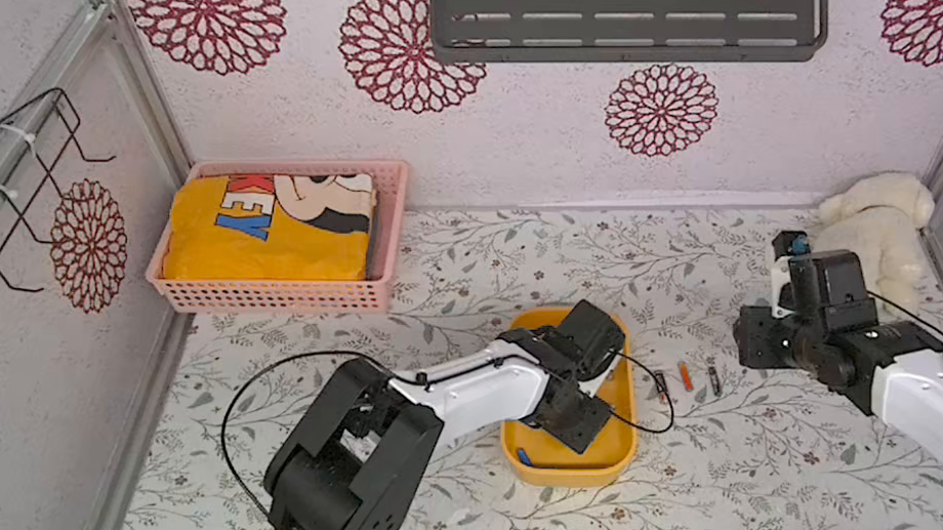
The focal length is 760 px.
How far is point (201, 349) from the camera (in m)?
1.076
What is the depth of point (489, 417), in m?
0.665
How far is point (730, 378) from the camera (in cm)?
104.1
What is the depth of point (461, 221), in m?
1.235
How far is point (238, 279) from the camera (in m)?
1.060
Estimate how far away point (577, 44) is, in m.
0.963
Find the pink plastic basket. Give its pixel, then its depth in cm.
(238, 235), 109.7 cm
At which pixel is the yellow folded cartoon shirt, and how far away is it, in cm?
(318, 226), 112.4 cm
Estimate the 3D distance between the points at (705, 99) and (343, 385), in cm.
78.4
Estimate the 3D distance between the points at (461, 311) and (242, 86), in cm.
45.5
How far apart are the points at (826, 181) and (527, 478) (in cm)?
70.9
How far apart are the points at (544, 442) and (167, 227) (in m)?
0.638
